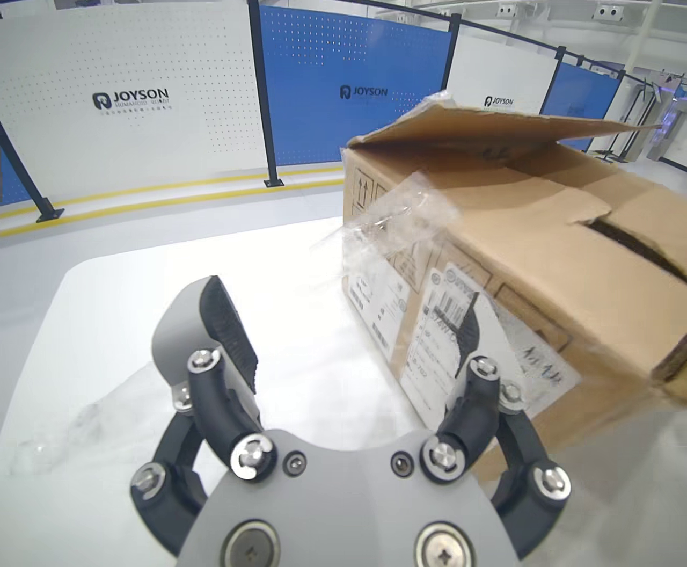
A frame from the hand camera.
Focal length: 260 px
Tell me the distance between the camera and the spot at pixel x=463, y=288. Report lengths in m. -> 0.14 m
Please report the distance between the lens and the spot at pixel x=216, y=80. Report lengths in m. -> 1.47 m
Which of the two, the spot at pixel x=331, y=208 or the spot at pixel x=203, y=356, is further from the camera? -> the spot at pixel x=331, y=208
Tell me how far into the scene the spot at pixel x=260, y=4 sits, measured from the camera. Report lengths in m. -> 1.32 m
